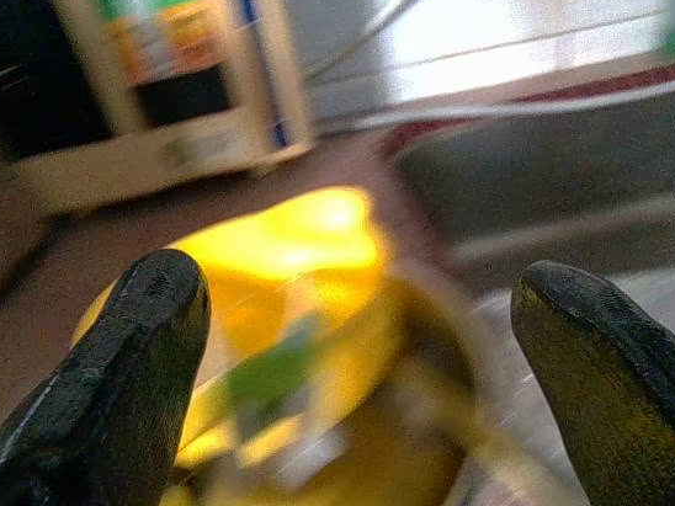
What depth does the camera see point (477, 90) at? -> 20.3 inches
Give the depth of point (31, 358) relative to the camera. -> 10.0 inches
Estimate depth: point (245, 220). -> 8.9 inches
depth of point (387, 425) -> 6.3 inches
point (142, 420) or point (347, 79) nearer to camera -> point (142, 420)
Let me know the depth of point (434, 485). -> 5.5 inches
